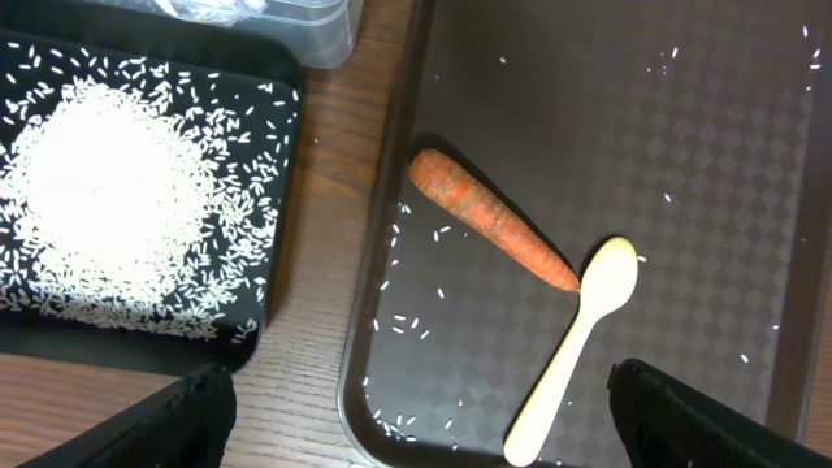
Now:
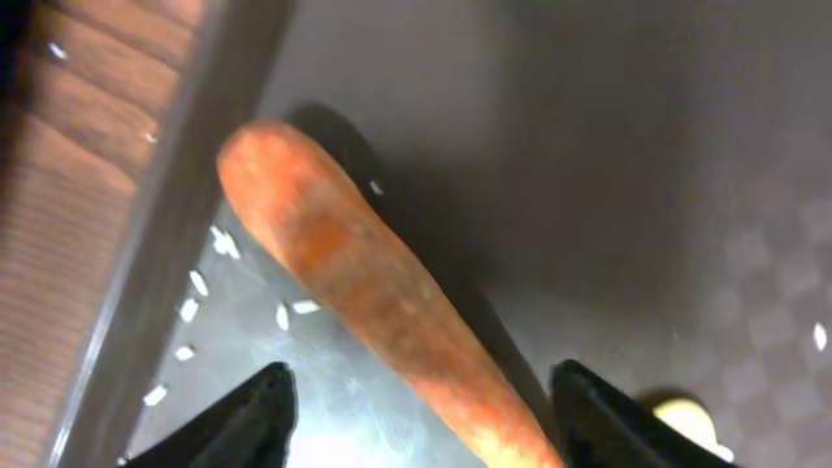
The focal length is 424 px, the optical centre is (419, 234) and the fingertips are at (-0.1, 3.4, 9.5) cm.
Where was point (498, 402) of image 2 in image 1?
[539, 243]
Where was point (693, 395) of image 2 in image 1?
[621, 235]
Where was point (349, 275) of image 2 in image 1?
[473, 199]
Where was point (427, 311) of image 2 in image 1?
[503, 209]
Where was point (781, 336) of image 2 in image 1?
[652, 202]
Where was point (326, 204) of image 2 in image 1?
[459, 174]
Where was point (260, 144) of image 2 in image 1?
[431, 157]
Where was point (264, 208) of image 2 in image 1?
[438, 180]
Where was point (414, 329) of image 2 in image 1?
[501, 217]
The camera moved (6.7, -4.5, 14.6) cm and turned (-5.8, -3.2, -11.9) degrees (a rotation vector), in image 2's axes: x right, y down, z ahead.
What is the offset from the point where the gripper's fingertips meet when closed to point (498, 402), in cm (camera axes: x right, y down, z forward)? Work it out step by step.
Same point in image 1: (539, 243)
Lens distortion: small
Corrected for the turn = (539, 243) rotated by (5.8, 3.2, 11.9) degrees = (565, 228)
Shift in y = 228 - 402 = -174 px
Pixels from centre = 228 - 234 = -6 px
Depth = (focal length × move down - pixels from centre × move ahead) / shift = (424 × (-4.5) - (-6) × 14.6) / (-174) = (-1908 - (-87.6)) / (-174) = -1820.4 / (-174) = 10.5 cm
Right of the camera = (x - centre x) × depth / focal length = (498 - 419) × 10.5 / 424 = 2.0 cm
Down from the camera = (y - centre y) × depth / focal length = (402 - 234) × 10.5 / 424 = 4.2 cm
From the fingertips = (right, down, depth) - fingertips = (2.0, 4.2, 10.5) - (-0.1, 3.4, 9.5) = (2.1, 0.8, 1.0) cm
Between the fingers? maybe
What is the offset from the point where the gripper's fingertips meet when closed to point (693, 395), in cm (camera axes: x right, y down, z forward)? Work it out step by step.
Same point in image 1: (621, 235)
Lens distortion: small
Corrected for the turn = (621, 235) rotated by (5.8, 3.2, 11.9) degrees = (650, 237)
Shift in y = 237 - 395 = -158 px
Pixels from centre = 237 - 234 = 3 px
Depth = (focal length × move down - pixels from centre × move ahead) / shift = (424 × (-4.5) - 3 × 14.6) / (-158) = (-1908 - 43.8) / (-158) = -1951.8 / (-158) = 12.4 cm
Right of the camera ≈ 8.2 cm
Down from the camera ≈ 4.7 cm
From the fingertips = (right, down, depth) - fingertips = (8.2, 4.7, 12.4) - (-0.1, 3.4, 9.5) = (8.3, 1.3, 2.9) cm
Between the fingers? no
